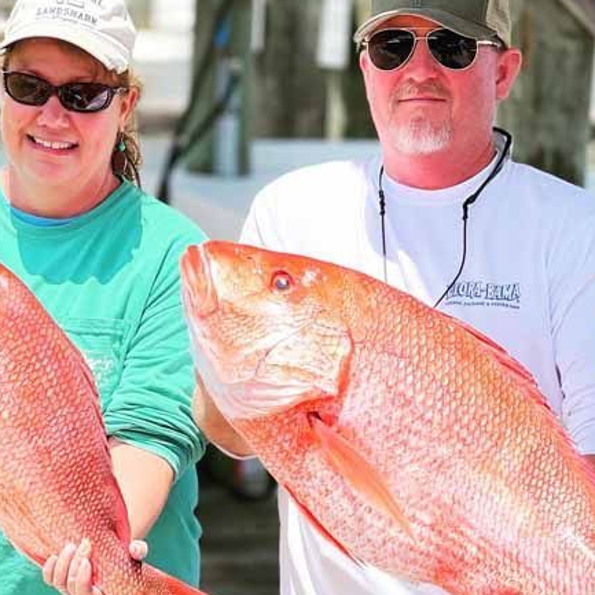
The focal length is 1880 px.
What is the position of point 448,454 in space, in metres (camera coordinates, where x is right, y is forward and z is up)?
(0.18, 2.25, -0.19)

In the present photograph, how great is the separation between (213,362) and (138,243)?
605mm

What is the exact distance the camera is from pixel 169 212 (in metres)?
2.85

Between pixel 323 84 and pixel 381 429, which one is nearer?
pixel 381 429

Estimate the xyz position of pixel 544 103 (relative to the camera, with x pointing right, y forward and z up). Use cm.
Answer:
(69, 528, 54)

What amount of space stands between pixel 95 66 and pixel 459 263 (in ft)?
1.96

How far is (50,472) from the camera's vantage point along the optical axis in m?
2.33

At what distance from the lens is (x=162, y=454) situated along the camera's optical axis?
269 cm

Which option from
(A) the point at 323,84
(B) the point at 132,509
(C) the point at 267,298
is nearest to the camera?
(C) the point at 267,298

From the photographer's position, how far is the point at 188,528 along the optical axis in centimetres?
282

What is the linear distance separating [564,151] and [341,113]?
632 cm

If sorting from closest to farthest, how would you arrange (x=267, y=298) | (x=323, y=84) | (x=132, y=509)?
(x=267, y=298), (x=132, y=509), (x=323, y=84)

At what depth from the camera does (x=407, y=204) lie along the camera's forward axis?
2.79 metres

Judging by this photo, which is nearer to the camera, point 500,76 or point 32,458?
point 32,458

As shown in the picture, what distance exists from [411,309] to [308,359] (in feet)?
0.55

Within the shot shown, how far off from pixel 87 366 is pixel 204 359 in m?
0.27

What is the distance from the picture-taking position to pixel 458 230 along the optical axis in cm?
276

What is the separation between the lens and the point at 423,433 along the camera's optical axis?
2242 millimetres

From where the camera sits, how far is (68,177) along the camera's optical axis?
2.71 meters

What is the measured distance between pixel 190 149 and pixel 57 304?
555 cm

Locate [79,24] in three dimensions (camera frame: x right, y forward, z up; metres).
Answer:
(-0.31, 2.66, 0.39)

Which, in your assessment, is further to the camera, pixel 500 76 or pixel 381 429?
pixel 500 76

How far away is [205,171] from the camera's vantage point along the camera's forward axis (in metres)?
8.18
